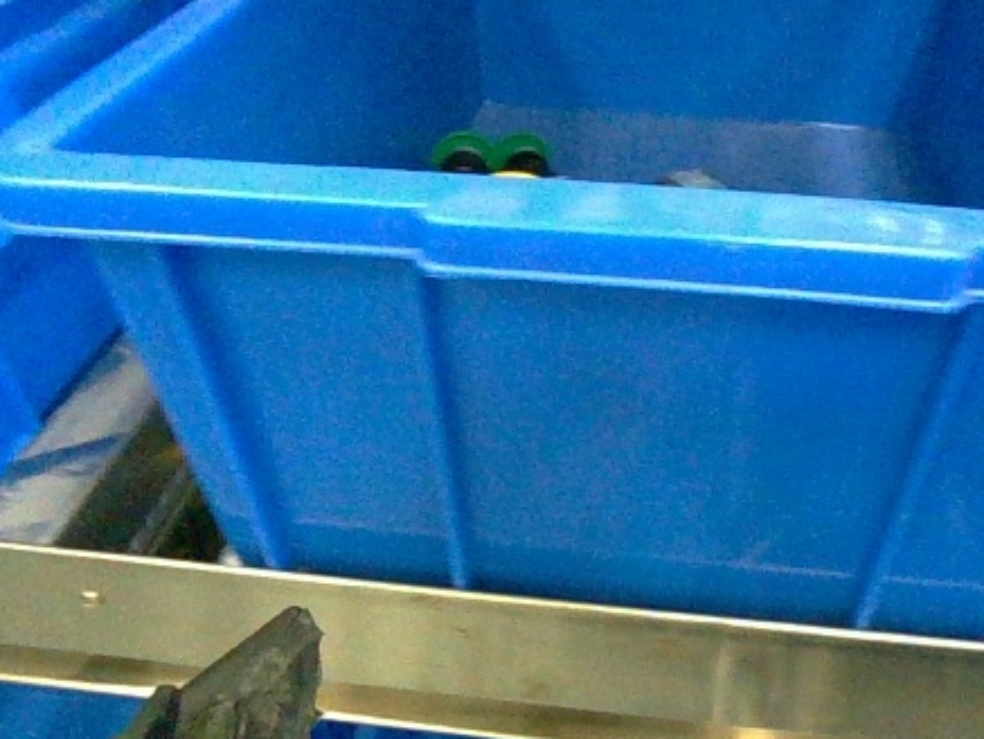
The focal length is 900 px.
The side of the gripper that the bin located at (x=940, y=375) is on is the right.
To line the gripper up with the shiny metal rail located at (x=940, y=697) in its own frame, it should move 9.3 cm right and 12.8 cm down.
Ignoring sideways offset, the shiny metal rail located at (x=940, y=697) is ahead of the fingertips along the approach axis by 11.4 cm.
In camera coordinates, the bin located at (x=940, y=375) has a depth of 21.3 cm.
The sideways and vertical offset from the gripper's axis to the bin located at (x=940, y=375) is 7.3 cm right and 2.3 cm down.
